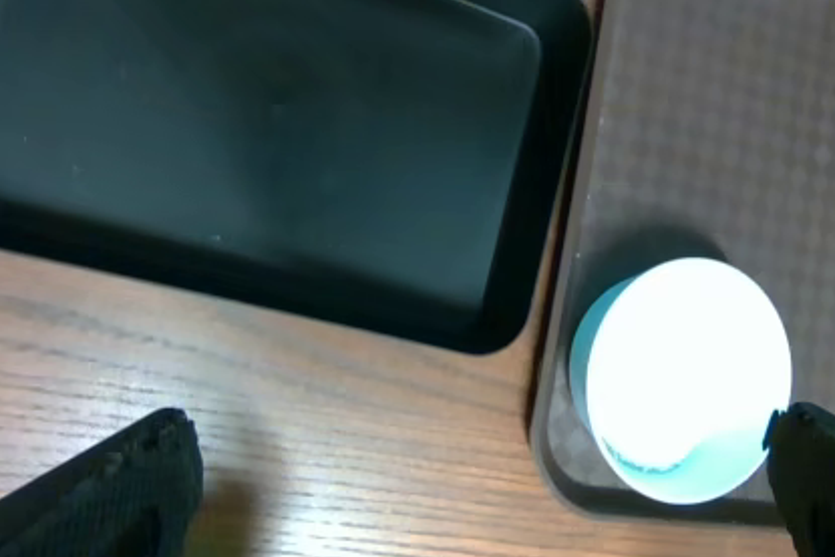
If the camera were level and pointing due south, would the black tray at pixel (222,91) be toward the east or west? -> east
Want the black tray at pixel (222,91) closer to the image centre? Push it from which side, right or left? -> left
